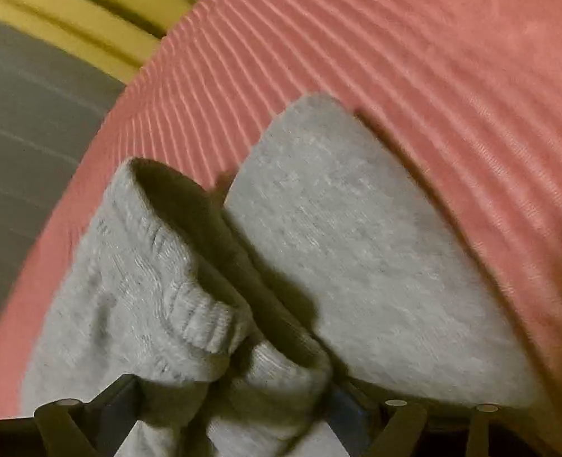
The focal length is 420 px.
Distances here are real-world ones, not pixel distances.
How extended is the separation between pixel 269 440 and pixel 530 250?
0.11 meters

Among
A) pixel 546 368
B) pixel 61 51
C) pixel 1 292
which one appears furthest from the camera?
pixel 1 292

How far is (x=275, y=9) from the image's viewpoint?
0.30 meters

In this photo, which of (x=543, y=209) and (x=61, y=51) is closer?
(x=543, y=209)

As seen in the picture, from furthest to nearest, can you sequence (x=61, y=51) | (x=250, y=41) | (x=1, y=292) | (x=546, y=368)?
(x=1, y=292) > (x=61, y=51) > (x=250, y=41) > (x=546, y=368)

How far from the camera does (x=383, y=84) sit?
19.8cm

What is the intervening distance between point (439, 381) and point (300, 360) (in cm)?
4.4

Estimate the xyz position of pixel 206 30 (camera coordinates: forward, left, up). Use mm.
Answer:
(373, 66, 196)

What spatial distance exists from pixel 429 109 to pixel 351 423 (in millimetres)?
137

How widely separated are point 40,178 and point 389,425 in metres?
1.46

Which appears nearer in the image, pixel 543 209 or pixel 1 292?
pixel 543 209

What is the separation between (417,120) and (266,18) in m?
0.18

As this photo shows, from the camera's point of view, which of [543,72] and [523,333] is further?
[543,72]

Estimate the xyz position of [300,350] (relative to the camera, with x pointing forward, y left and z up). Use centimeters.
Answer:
(12.5, -0.6, -3.7)

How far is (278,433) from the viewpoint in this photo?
117 mm

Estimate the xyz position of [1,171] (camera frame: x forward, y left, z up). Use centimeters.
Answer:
(117.4, 92.2, 22.5)

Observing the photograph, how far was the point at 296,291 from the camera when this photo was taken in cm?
15.7

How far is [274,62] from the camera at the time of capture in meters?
0.27

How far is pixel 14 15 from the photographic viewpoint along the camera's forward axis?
2.900ft

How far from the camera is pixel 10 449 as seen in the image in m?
0.07

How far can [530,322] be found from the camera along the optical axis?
0.384 feet

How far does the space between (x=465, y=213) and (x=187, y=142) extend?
0.22m

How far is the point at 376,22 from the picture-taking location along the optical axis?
0.22 metres
